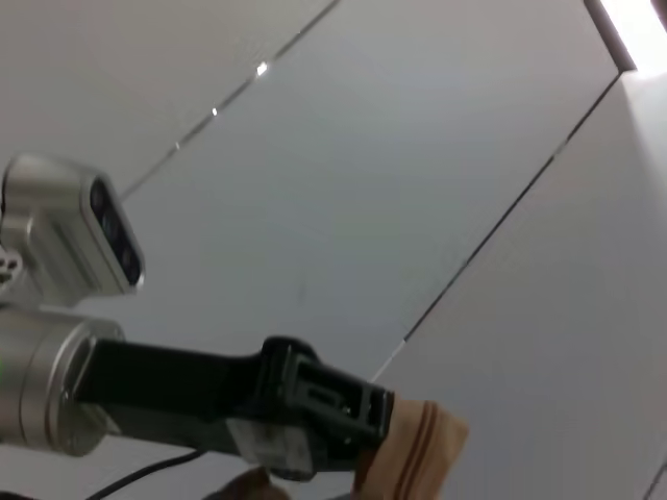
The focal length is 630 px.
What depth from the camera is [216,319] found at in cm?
73.1

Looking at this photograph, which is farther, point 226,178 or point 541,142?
point 541,142

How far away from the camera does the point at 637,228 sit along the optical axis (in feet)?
2.558

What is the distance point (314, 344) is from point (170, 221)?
0.767 ft

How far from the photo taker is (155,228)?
69.5 centimetres

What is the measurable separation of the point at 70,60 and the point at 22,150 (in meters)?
0.103

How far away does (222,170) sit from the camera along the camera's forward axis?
724 millimetres

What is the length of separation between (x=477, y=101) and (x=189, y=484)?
0.620 m

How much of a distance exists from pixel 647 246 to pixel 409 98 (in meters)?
0.345

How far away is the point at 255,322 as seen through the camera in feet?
2.472

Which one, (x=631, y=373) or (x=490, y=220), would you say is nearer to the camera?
(x=631, y=373)

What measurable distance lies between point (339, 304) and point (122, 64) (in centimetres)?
37.4

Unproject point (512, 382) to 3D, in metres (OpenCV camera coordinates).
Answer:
(0.196, 0.150, 0.724)

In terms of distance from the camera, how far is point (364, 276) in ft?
2.677

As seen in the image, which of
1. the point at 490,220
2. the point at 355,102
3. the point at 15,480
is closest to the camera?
the point at 15,480

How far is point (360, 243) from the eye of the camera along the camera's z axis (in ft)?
2.660

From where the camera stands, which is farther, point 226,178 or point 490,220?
point 490,220

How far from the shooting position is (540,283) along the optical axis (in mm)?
800

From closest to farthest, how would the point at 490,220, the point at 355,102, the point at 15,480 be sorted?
the point at 15,480, the point at 355,102, the point at 490,220

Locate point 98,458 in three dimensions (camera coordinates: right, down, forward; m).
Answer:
(-0.260, 0.223, 0.684)

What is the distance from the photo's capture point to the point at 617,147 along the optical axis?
89.6cm

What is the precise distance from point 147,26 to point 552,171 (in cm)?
58.9

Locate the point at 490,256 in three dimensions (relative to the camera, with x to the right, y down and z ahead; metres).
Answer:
(0.208, 0.007, 0.877)
